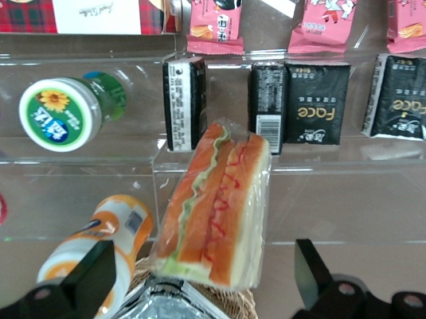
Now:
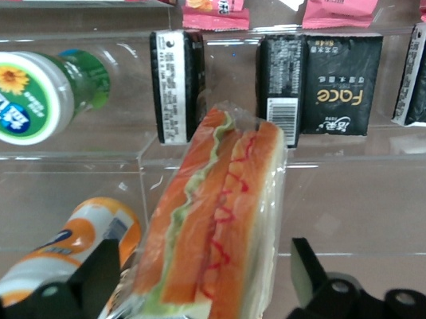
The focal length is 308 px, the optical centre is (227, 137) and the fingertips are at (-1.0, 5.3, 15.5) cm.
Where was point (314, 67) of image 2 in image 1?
[295, 89]
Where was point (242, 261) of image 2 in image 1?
[234, 236]
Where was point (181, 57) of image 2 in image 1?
[188, 82]
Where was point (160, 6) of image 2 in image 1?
[168, 34]
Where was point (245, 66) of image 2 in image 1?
[240, 83]
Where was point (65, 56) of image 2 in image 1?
[91, 78]
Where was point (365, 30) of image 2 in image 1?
[339, 58]
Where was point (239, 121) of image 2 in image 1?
[233, 134]
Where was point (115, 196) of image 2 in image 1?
[132, 193]
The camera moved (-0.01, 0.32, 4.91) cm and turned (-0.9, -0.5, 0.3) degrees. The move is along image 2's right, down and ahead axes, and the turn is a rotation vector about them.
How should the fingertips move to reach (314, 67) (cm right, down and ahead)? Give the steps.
In image 1: (295, 89)
Lens distortion: small
With the camera's turn undone = (295, 89) rotated by (0.9, 0.5, -0.3) degrees = (298, 84)
Shift in y = 84 - 67 = 17 px
Pixels from centre = 84 - 137 = -53 px
Depth = (focal length * move down - pixels from centre * move ahead) / shift = (308 * 0.32 - (-53) * 4.91) / 17 = (98.56 - (-260.23)) / 17 = 358.79 / 17 = 21.1 cm
Right of the camera = (x - centre x) * depth / focal length = (314 - 227) * 21.1 / 308 = 6.0 cm
Down from the camera = (y - centre y) * depth / focal length = (67 - 137) * 21.1 / 308 = -4.8 cm
Offset = (right, down, depth) - fingertips = (6.0, -4.8, 21.1) - (-1.0, 5.3, 15.5) = (7.0, -10.1, 5.6) cm
Would closing now pinch that exact spot? no
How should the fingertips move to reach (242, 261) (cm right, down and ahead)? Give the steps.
In image 1: (234, 236)
Lens distortion: small
With the camera's turn undone = (234, 236) rotated by (0.9, 0.5, -0.3) degrees = (237, 231)
Shift in y = 231 - 261 = -30 px
Pixels from centre = 231 - 137 = 94 px
Depth = (focal length * move down - pixels from centre * move ahead) / shift = (308 * 0.32 - 94 * 4.91) / (-30) = (98.56 - 461.54) / (-30) = -362.98 / (-30) = 12.1 cm
Right of the camera = (x - centre x) * depth / focal length = (242 - 227) * 12.1 / 308 = 0.6 cm
Down from the camera = (y - centre y) * depth / focal length = (261 - 137) * 12.1 / 308 = 4.9 cm
Offset = (right, down, depth) - fingertips = (0.6, 4.9, 12.1) - (-1.0, 5.3, 15.5) = (1.6, -0.4, -3.4) cm
Would closing now pinch that exact spot? maybe
